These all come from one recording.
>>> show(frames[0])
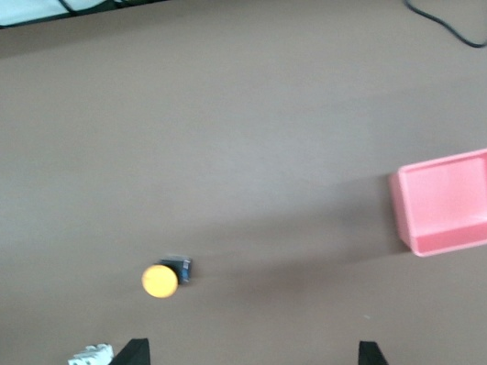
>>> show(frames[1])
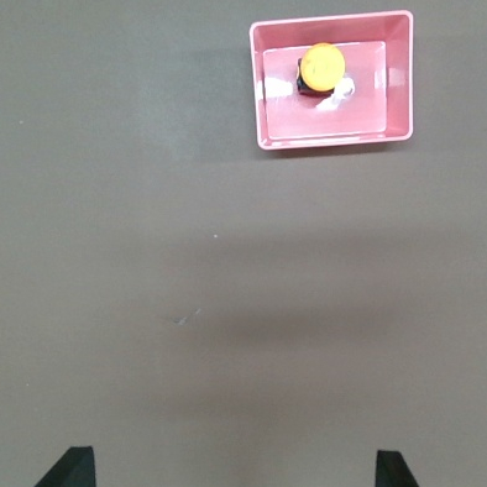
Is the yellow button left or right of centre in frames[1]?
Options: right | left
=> right
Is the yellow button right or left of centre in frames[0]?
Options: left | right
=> left
